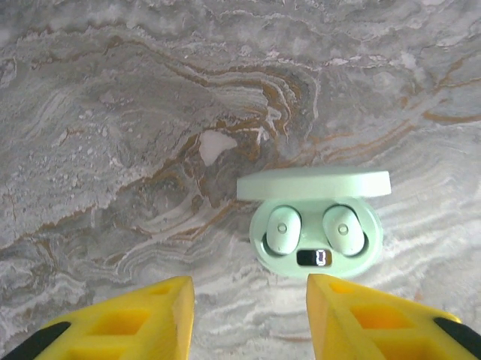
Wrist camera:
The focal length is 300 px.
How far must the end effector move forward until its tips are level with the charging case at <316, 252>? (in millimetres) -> 38 millimetres
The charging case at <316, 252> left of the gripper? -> no
